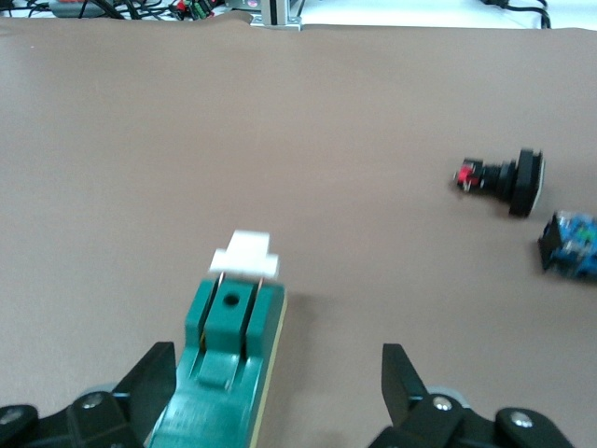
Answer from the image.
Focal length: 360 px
Q1. Camera-to-pixel 46,399 range? Tell me briefly.
A1. Around 20.4 cm.

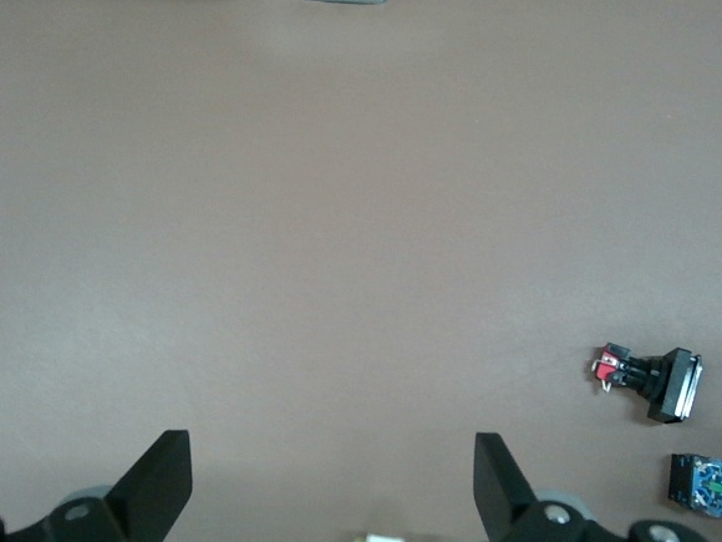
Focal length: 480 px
Q2. Camera-to-pixel 593,445 range? Tell me briefly.
A2. Around 35.8 cm.

